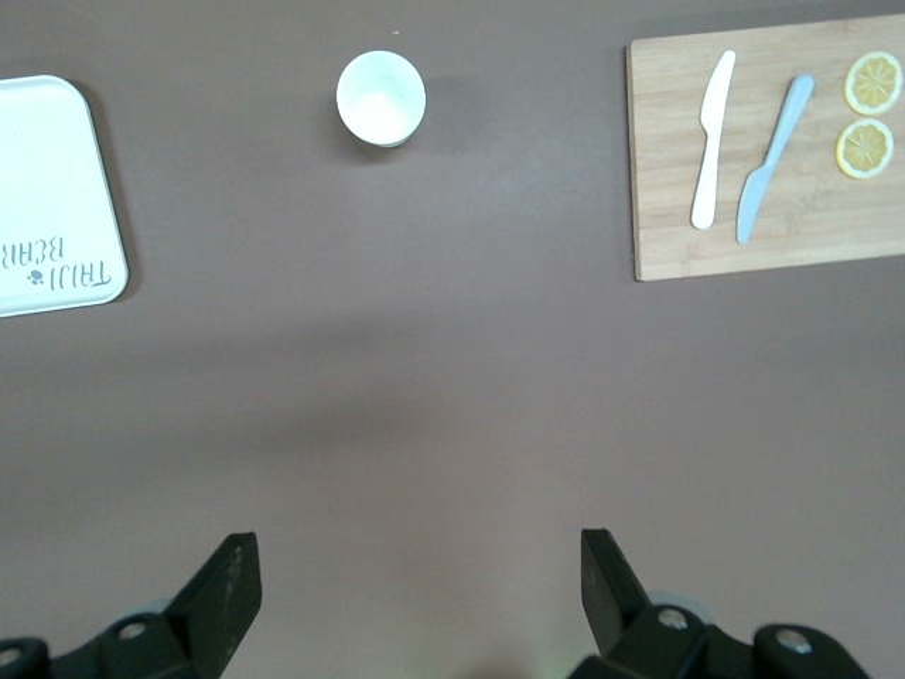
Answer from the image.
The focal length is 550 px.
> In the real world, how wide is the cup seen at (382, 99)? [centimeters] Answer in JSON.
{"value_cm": 7.6}
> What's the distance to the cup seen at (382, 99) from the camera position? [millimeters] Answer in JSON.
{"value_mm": 490}
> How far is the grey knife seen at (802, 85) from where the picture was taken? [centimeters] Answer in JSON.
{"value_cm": 54.9}
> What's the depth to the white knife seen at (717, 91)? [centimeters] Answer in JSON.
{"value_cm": 54.9}
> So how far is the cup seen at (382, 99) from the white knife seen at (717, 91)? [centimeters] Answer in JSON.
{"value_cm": 33.8}
